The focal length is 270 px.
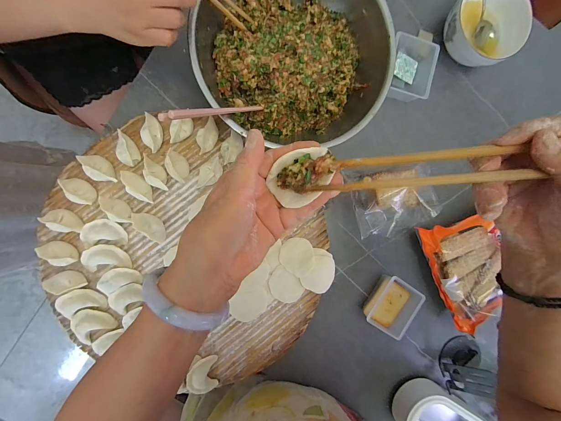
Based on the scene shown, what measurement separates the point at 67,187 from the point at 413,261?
1.889ft

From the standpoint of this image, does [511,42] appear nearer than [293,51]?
No

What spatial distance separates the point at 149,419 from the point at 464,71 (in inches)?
25.92

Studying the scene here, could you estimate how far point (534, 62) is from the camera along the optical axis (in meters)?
0.496

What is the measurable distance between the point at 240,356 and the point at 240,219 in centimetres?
34.8

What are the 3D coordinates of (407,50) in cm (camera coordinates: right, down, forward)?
(21.6, -27.2, 45.4)

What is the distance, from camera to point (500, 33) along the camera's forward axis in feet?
1.507

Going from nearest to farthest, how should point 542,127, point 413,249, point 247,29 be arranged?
point 542,127
point 247,29
point 413,249

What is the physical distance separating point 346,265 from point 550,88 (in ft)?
1.708

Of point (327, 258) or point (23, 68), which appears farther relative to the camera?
point (23, 68)

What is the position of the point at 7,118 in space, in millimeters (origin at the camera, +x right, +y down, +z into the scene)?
(-1027, -345, 1007)

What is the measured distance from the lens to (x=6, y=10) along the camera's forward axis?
29.2 cm

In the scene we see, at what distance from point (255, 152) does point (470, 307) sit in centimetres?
48.6

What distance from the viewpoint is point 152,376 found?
0.202m

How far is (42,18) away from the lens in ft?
0.965

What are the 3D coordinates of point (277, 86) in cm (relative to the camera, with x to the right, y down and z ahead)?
(-0.4, -18.0, 38.8)

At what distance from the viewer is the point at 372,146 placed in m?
0.468

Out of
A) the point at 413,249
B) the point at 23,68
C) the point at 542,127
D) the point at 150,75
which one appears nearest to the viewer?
the point at 542,127

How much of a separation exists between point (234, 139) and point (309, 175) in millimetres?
217

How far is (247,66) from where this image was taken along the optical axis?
0.373m

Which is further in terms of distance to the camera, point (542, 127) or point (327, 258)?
point (327, 258)

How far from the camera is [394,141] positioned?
18.42 inches

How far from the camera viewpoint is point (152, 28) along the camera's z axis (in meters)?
0.286
